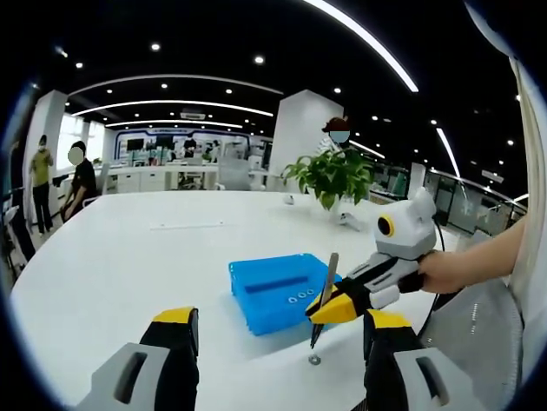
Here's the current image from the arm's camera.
Prompt: Is it more than 30 cm from the camera to the loose washer at (314,360)? Answer yes or no.
Response: no

Prompt: Is it more than 700 cm from the camera to the surface at (281,142)? Answer yes or no.
Response: no

Prompt: Is it more than 700 cm from the camera to the surface at (162,134)? Answer yes or no.
Response: no

Prompt: Is it more than 8 cm from the camera to the surface at (333,366)? Answer yes or no.
Response: yes

Prompt: Is it more than 90 cm from the camera to the surface at (279,253)? Answer yes or no.
Response: no

Prompt: Is it more than 30 cm from the camera to the surface at (150,225)? Answer yes or no.
Response: yes

